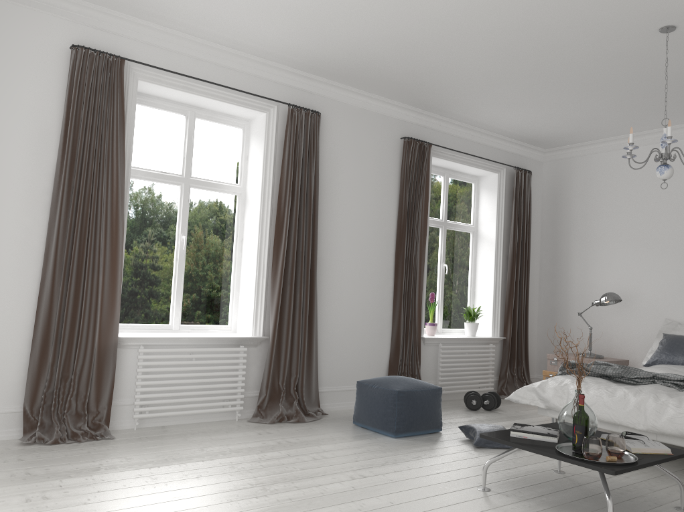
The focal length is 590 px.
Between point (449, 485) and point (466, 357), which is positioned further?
point (466, 357)

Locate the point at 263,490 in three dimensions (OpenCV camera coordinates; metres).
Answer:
(-0.42, 1.26, 3.19)

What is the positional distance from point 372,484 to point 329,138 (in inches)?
127

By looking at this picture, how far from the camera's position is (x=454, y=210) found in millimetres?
7069

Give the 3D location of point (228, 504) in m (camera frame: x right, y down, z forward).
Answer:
(-0.56, 1.23, 2.94)

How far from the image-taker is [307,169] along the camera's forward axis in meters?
5.22

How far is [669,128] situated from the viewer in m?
3.81

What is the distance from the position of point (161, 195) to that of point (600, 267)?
4.89 metres

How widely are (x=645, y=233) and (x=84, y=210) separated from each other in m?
5.58

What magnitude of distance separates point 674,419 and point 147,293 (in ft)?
12.9

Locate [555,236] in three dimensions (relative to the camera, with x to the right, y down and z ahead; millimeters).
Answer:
(2633, -239, 7318)

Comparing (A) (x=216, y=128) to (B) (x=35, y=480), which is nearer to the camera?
(B) (x=35, y=480)

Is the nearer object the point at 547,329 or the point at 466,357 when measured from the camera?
the point at 466,357

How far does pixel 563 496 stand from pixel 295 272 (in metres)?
2.74

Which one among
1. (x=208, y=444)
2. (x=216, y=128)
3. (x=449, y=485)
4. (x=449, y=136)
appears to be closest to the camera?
(x=449, y=485)

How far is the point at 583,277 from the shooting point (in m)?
6.98

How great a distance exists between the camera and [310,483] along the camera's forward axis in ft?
11.0

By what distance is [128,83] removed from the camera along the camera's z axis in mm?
4420

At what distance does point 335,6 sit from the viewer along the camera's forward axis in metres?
4.05

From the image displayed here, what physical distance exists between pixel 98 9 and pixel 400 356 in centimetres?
396

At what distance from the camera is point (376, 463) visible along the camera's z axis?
3822 mm

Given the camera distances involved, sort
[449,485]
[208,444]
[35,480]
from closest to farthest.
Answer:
[35,480]
[449,485]
[208,444]

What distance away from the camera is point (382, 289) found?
19.4ft
